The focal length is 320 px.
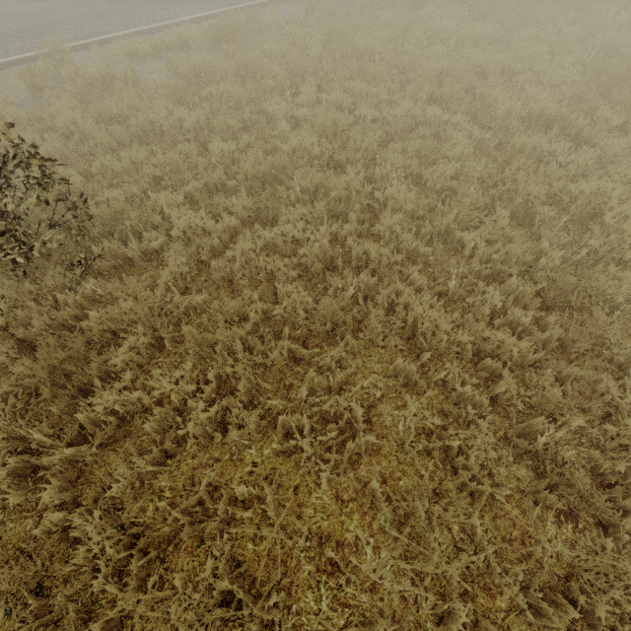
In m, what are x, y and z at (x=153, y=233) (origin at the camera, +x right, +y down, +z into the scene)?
(-2.31, -1.17, 4.48)

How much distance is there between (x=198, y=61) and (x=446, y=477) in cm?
1014

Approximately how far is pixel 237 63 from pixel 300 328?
6924mm

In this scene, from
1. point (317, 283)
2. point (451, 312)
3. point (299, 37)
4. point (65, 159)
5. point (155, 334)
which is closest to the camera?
point (155, 334)

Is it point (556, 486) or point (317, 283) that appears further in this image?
point (317, 283)

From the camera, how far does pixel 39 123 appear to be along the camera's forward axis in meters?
6.85

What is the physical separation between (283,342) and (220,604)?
2234 millimetres

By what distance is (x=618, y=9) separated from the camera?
28.1 ft

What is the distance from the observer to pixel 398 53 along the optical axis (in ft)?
25.2

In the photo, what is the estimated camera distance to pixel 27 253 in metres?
3.46

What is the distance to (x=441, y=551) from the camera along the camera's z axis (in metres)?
2.63

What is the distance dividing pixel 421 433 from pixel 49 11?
56.1 feet

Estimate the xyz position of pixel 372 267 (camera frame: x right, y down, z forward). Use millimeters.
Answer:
(728, -614, 4051)

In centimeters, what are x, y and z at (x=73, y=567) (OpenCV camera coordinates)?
(-192, 200, 251)

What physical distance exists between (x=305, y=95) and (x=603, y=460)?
24.4 feet

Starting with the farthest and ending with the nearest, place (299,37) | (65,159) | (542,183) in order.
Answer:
(299,37) > (65,159) > (542,183)

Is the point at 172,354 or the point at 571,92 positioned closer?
the point at 172,354

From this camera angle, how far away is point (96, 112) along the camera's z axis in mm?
6562

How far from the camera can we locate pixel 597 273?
3602 mm

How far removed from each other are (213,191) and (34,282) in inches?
110

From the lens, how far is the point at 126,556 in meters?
2.67

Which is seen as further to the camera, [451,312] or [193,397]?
[451,312]

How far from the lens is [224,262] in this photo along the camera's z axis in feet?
13.8
